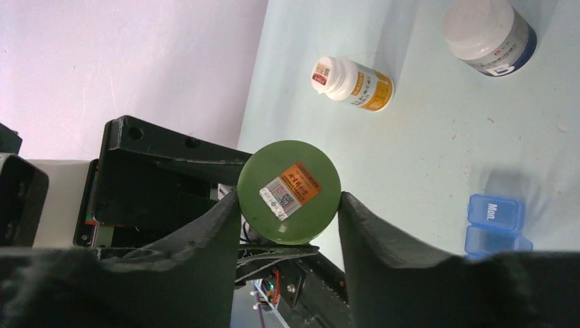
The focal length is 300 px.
In this image, is the cap seen at column 288, row 188 less than 1.2 cm from the tips of the fingers? Yes or no?
Answer:
No
